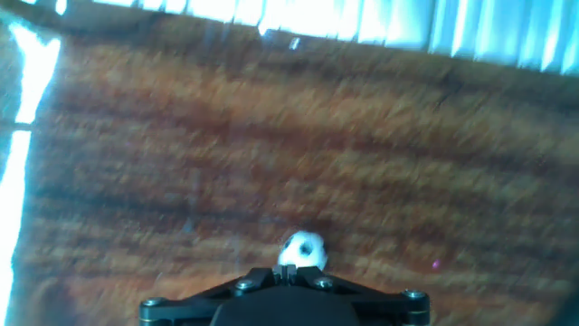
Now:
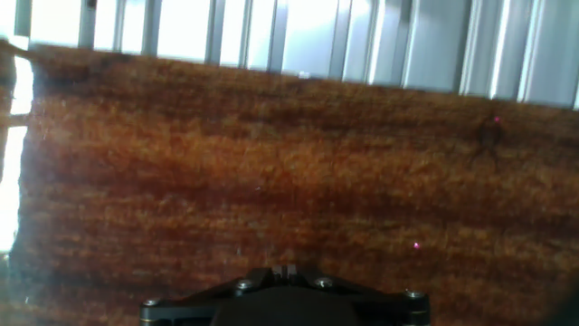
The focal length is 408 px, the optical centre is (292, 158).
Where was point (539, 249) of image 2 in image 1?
[492, 179]
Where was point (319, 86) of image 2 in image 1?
[320, 43]
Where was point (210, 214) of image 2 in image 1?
[230, 145]
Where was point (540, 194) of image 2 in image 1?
[492, 135]
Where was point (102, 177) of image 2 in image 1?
[144, 113]
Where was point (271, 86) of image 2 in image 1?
[282, 41]
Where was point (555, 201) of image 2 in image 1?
[504, 141]
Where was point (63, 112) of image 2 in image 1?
[116, 59]
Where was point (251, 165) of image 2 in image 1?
[265, 106]
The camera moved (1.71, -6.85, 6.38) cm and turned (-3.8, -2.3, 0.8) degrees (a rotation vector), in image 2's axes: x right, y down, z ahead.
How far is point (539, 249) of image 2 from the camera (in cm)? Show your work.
Same point in image 1: (492, 179)
Lens distortion: small
Without the rotation = (492, 179) rotated by (3.8, 2.3, -0.8) degrees = (513, 149)
Shift in y = 149 − 249 = -100 px
Pixels from centre = 149 − 158 = -9 px
Depth = (focal length × move down − pixels from centre × move ahead) ÷ shift = (408 × (-6.85) − (-9) × 6.38) ÷ (-100) = (-2794.8 − (-57.42)) ÷ (-100) = -2737.38 ÷ (-100) = 27.4 cm
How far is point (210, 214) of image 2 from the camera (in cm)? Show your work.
Same point in image 1: (230, 145)
Lens distortion: small
Without the rotation = (230, 145) rotated by (3.8, 2.3, -0.8) degrees = (246, 119)
Shift in y = 119 − 214 = -95 px
Pixels from centre = 119 − 158 = -39 px
Depth = (focal length × move down − pixels from centre × move ahead) ÷ shift = (408 × (-6.85) − (-39) × 6.38) ÷ (-95) = (-2794.8 − (-248.82)) ÷ (-95) = -2545.98 ÷ (-95) = 26.8 cm
